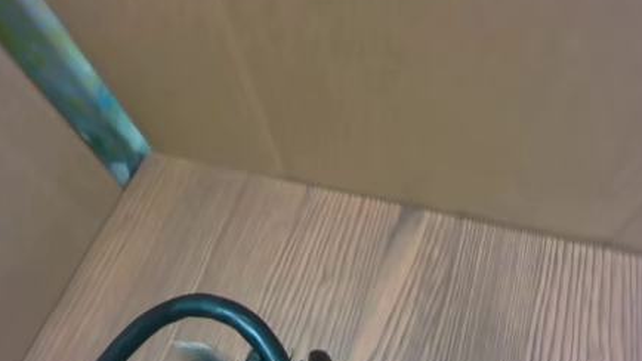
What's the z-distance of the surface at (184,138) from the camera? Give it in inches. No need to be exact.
about 25 inches
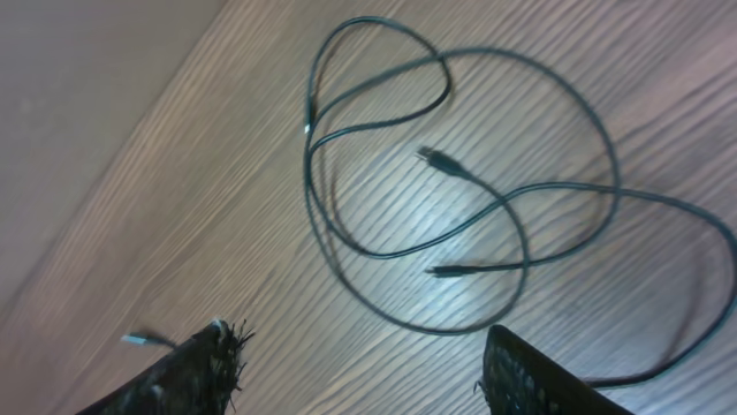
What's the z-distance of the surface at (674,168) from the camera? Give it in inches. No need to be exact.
about 11 inches
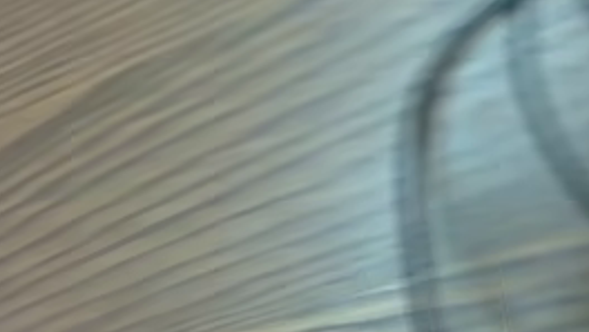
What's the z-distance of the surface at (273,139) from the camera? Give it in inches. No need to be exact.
about 12 inches
